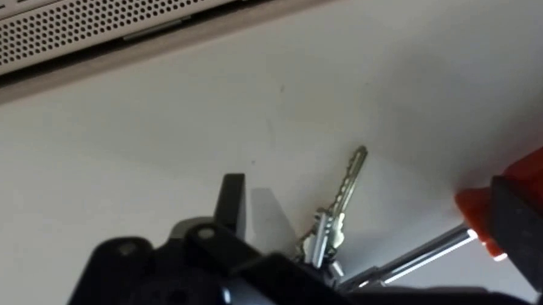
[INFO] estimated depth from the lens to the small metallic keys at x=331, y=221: 192 millimeters
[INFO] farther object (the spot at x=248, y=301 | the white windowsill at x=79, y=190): the white windowsill at x=79, y=190
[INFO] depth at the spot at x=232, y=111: 169 millimeters
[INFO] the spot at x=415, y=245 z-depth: 200 millimeters
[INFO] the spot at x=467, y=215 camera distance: 169 millimeters
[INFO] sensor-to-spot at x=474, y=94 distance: 167 millimeters
